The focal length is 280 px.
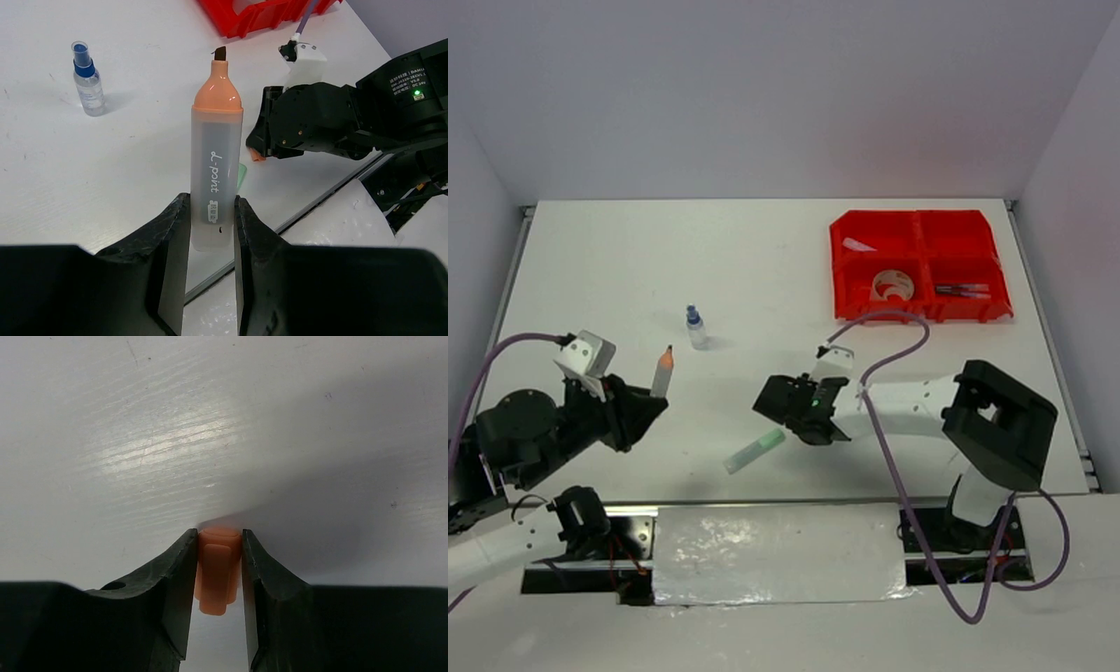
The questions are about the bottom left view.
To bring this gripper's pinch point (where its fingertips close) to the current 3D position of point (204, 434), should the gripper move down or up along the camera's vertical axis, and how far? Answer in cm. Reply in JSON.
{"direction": "up", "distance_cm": 5.4}

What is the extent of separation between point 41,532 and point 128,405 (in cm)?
9.6

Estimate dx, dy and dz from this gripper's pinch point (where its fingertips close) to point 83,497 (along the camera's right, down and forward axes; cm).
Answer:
(-7.9, -2.2, 0.8)

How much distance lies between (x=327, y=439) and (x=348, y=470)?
0.018 meters

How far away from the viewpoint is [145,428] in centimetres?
14.3

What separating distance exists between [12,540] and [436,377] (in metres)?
0.248

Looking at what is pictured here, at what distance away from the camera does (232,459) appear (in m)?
0.141

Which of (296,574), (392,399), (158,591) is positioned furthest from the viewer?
(296,574)

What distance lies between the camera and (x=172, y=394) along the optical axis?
0.137 m

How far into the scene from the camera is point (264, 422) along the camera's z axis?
13.5cm

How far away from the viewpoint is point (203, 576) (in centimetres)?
13.6

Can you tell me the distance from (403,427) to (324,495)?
0.155 ft

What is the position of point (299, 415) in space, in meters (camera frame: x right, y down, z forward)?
(0.033, -0.042, 0.132)

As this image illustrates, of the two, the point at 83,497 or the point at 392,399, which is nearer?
the point at 392,399

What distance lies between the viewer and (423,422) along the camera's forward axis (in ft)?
0.410

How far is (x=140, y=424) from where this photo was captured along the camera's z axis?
0.143m

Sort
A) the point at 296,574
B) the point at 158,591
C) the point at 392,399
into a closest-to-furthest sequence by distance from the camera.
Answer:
1. the point at 158,591
2. the point at 392,399
3. the point at 296,574

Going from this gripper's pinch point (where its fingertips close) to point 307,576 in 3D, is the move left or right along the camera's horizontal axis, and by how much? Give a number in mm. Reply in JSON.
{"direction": "right", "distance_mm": 48}

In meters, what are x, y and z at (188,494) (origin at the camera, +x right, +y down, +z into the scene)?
(-0.022, -0.004, 0.148)

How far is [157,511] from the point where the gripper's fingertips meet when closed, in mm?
37

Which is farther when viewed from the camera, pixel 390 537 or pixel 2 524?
pixel 2 524

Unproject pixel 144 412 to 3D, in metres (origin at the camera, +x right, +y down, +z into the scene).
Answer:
(-0.044, -0.046, 0.141)

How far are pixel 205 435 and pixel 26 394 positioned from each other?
0.333ft

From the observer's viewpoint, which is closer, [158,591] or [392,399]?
[158,591]

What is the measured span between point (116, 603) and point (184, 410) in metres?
0.113

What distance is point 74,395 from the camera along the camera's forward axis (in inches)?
5.69

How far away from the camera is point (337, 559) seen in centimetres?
14.5
